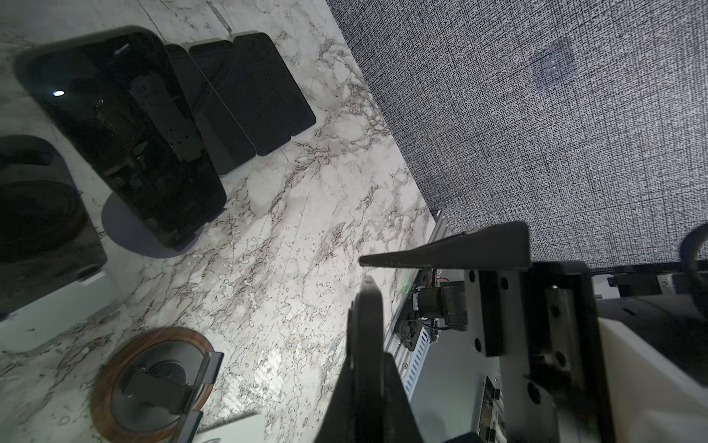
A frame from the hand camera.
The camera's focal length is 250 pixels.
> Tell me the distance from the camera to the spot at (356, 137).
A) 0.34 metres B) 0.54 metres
B
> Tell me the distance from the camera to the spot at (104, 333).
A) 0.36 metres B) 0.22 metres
B
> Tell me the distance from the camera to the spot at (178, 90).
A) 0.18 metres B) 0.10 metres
A
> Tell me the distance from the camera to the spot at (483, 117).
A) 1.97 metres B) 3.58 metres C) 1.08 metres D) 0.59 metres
D
